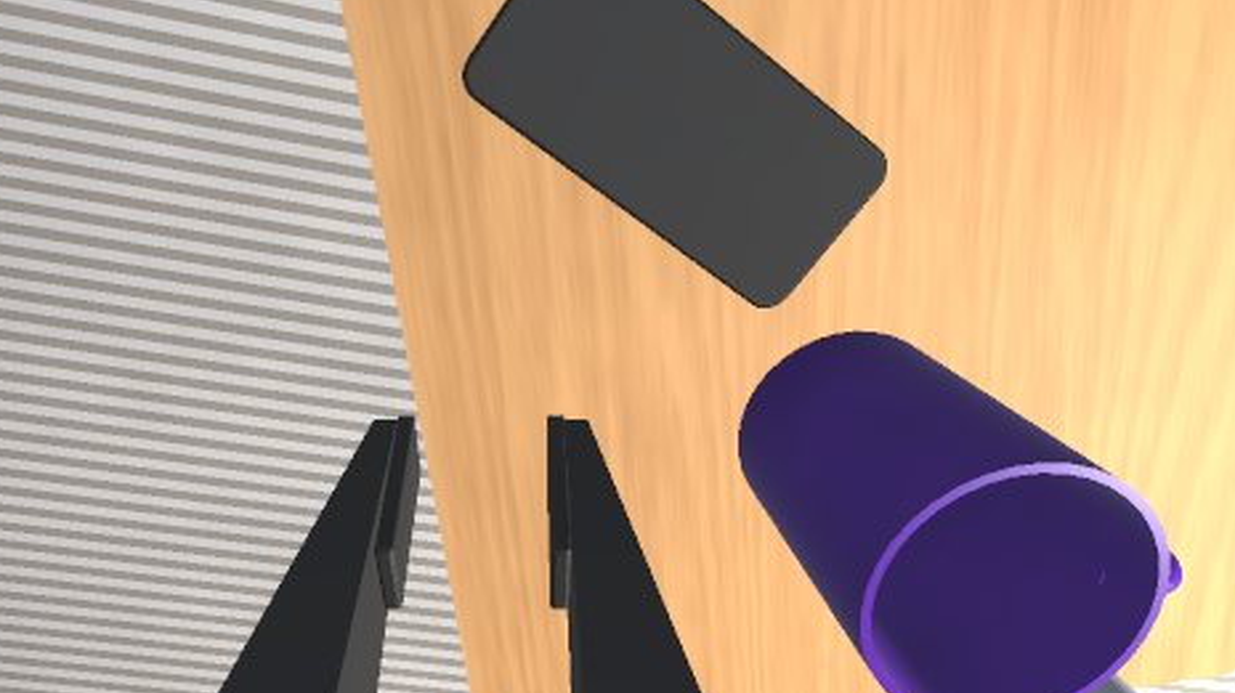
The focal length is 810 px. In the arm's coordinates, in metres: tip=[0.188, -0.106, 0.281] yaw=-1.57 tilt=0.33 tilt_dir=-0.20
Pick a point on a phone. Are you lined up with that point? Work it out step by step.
Phone: at (670, 112)
Going straight down, the gripper lands at: (474, 213)
Gap right in the picture ≈ 0.069 m
Gap up in the picture ≈ 0.036 m
Picture right, in the arm's axes = (cos(yaw), sin(yaw)) = (cos(-1.57), sin(-1.57)) = (0.001, -1.000)
Picture up, in the arm's axes = (-sin(yaw), cos(yaw)) = (1.000, 0.001)
Move = gap right * picture right + gap up * picture up = 0.069 * (0.001, -1.000) + 0.036 * (1.000, 0.001) = (0.036, -0.069) m
New position = tip + move = (0.188, -0.106) + (0.036, -0.069) = (0.224, -0.175) m
Length of the move = sqrt(0.036^2 + (-0.069)^2) = 0.078 m
Lined up (within 0.02 m)? 0.078 >= 0.02, so no
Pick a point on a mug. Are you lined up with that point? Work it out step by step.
Mug: at (978, 569)
Going straight down, the gripper lands at: (474, 213)
Gap right in the picture ≈ 0.180 m
Gap up in the picture ≈ -0.123 m
Picture right, in the arm's axes = (cos(yaw), sin(yaw)) = (cos(-1.57), sin(-1.57)) = (0.001, -1.000)
Picture up, in the arm's axes = (-sin(yaw), cos(yaw)) = (1.000, 0.001)
Move = gap right * picture right + gap up * picture up = 0.180 * (0.001, -1.000) + (-0.123) * (1.000, 0.001) = (-0.123, -0.180) m
New position = tip + move = (0.188, -0.106) + (-0.123, -0.180) = (0.065, -0.286) m
Length of the move = sqrt((-0.123)^2 + (-0.180)^2) = 0.218 m
Lined up (within 0.02 m)? 0.218 >= 0.02, so no
